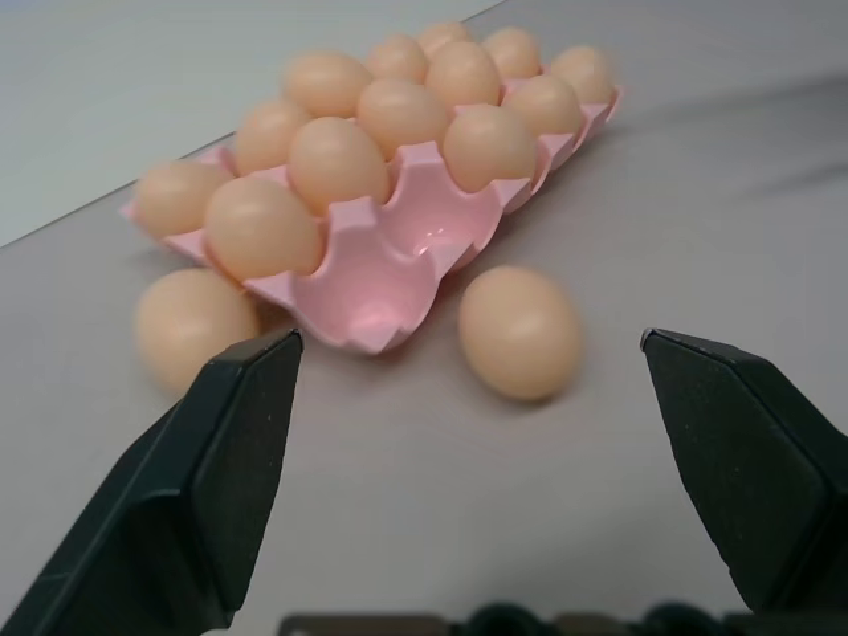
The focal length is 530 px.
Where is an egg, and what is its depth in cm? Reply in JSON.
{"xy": [520, 323], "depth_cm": 15.9}
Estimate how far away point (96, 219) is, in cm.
25.6
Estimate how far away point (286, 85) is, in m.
0.245
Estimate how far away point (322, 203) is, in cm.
20.2
